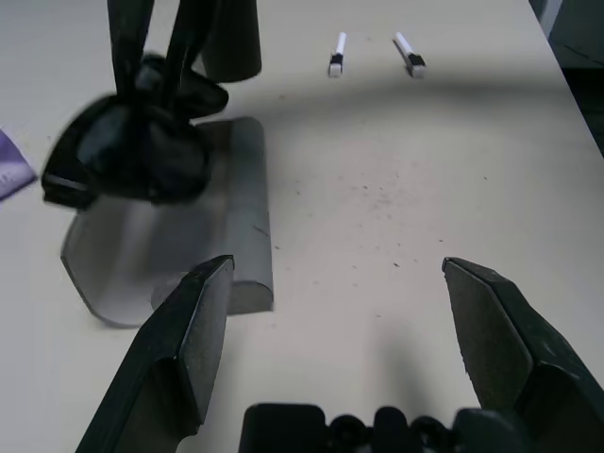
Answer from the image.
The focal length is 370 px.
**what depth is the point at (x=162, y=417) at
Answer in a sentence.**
It's about 7.7 cm away.

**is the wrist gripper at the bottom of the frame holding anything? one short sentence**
No, its jaws are open with nothing between them.

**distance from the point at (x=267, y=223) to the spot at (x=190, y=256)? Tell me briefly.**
Around 4.6 cm, point to point.

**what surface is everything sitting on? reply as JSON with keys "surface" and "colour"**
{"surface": "flat tabletop", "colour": "off-white"}

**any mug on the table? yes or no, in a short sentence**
No, there's no mug in view.

